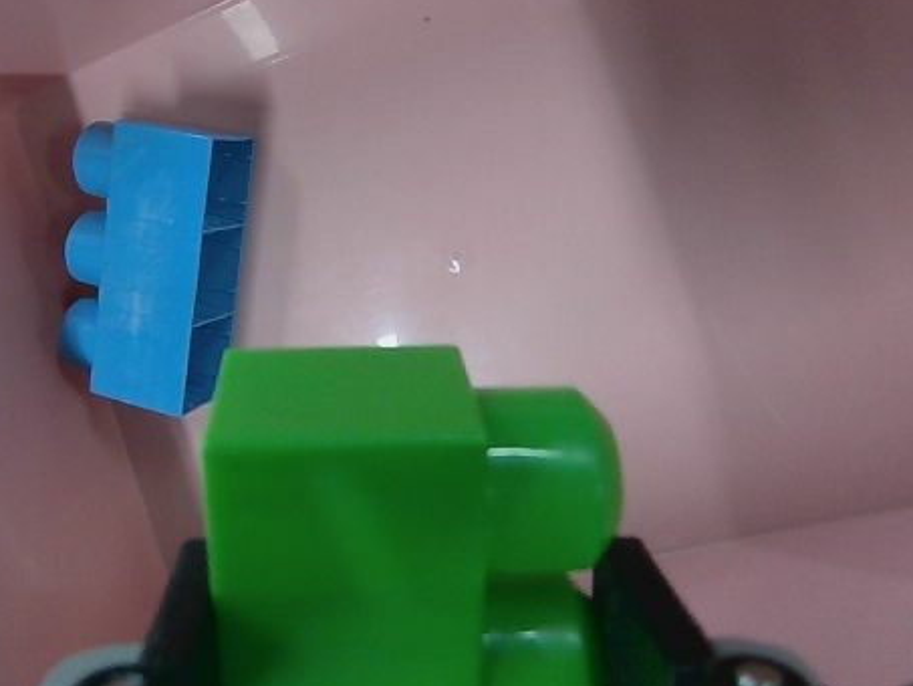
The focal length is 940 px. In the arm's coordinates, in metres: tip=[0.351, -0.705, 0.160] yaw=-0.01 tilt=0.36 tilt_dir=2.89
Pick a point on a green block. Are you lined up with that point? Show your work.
Green block: at (357, 531)
Going straight down, the gripper lands at: (409, 583)
Gap right in the image ≈ 0.002 m
Gap up in the image ≈ 0.019 m
Image right, in the arm's axes = (cos(yaw), sin(yaw)) = (cos(-0.01), sin(-0.01)) = (1.000, -0.010)
Image up, in the arm's axes = (-sin(yaw), cos(yaw)) = (0.010, 1.000)
Move = gap right × image right + gap up × image up = 0.002 × (1.000, -0.010) + 0.019 × (0.010, 1.000) = (0.002, 0.019) m
Target = tip + move = (0.351, -0.705) + (0.002, 0.019) = (0.353, -0.686) m
Distance to move = √(0.002² + 0.019²) = 0.019 m
Lined up (within 0.02 m)? 0.019 < 0.02, so yes
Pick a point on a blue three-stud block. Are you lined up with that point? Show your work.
Blue three-stud block: at (160, 267)
Going straight down, the gripper lands at: (409, 583)
Gap right in the image ≈ -0.118 m
Gap up in the image ≈ 0.048 m
Image right, in the arm's axes = (cos(yaw), sin(yaw)) = (cos(-0.01), sin(-0.01)) = (1.000, -0.010)
Image up, in the arm's axes = (-sin(yaw), cos(yaw)) = (0.010, 1.000)
Move = gap right × image right + gap up × image up = -0.118 × (1.000, -0.010) + 0.048 × (0.010, 1.000) = (-0.118, 0.049) m
Target = tip + move = (0.351, -0.705) + (-0.118, 0.049) = (0.233, -0.656) m
Distance to move = √((-0.118)² + 0.049²) = 0.128 m
Lined up (within 0.02 m)? 0.128 ≥ 0.02, so no
